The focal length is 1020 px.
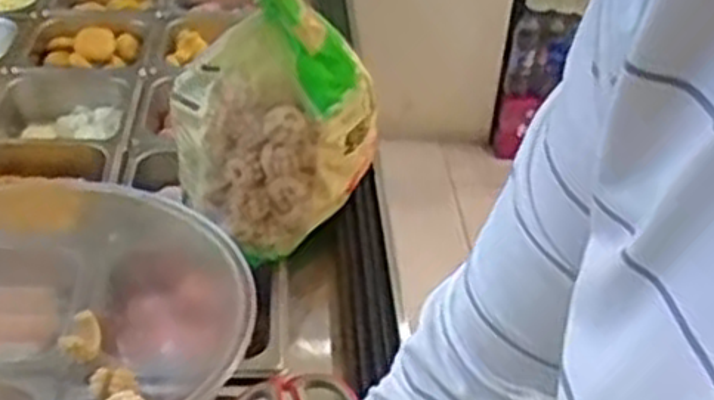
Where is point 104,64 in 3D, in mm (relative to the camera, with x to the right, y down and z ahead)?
(-310, -167, 1237)

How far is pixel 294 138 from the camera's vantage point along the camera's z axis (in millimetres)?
802

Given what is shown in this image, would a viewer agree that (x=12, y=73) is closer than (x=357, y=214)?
No

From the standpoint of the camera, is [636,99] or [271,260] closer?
[636,99]

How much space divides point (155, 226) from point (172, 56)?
366 millimetres

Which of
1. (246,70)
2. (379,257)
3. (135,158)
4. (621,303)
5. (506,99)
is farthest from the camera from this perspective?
(506,99)

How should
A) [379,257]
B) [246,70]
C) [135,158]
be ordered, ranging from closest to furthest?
[246,70] → [379,257] → [135,158]

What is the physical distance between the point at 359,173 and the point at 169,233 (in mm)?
179

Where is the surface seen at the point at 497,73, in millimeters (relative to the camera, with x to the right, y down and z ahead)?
(349, -318, 2600)

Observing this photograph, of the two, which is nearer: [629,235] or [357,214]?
[629,235]

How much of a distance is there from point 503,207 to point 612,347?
4.04 inches

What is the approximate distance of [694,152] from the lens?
10.55 inches

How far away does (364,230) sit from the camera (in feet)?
3.00

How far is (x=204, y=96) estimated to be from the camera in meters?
0.81

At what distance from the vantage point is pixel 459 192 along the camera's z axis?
8.004ft

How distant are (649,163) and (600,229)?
0.03 meters

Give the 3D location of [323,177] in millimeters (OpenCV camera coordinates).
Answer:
(-28, -18, 834)

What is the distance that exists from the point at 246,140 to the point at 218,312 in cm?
14.6

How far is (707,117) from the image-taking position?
0.26 m

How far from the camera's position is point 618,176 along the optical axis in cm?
29.5

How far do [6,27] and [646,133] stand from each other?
116.7 cm

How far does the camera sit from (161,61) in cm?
120.5

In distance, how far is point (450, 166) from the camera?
2.46 m
